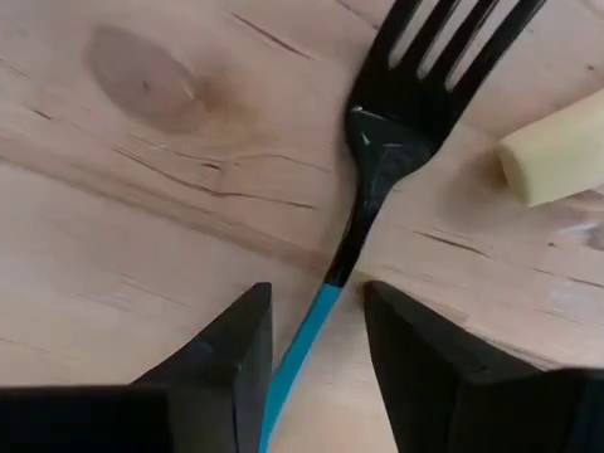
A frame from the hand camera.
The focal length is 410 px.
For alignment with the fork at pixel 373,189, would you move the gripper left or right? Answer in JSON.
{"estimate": "right"}
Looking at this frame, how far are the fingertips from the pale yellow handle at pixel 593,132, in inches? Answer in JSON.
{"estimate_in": 3}
